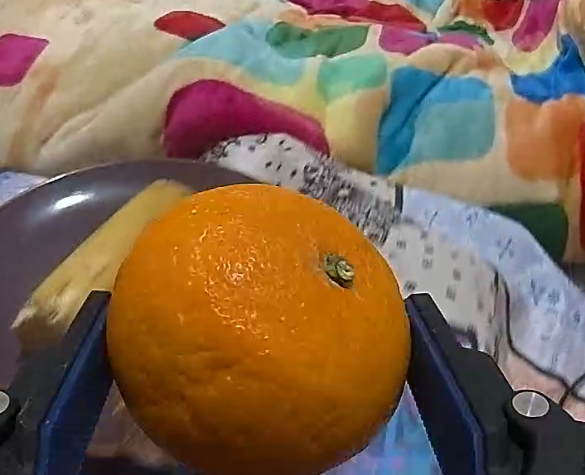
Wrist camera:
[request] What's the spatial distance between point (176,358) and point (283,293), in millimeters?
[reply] Roughly 23 mm in a straight line.
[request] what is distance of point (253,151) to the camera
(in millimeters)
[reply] Maybe 418 mm.
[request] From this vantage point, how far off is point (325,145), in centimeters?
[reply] Point (325,145) sits about 45.0 cm away.
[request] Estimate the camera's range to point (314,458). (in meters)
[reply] Looks like 0.093 m.
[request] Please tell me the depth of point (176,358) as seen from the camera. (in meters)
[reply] Roughly 0.090 m from the viewpoint.
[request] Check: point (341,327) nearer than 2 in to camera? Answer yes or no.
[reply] no
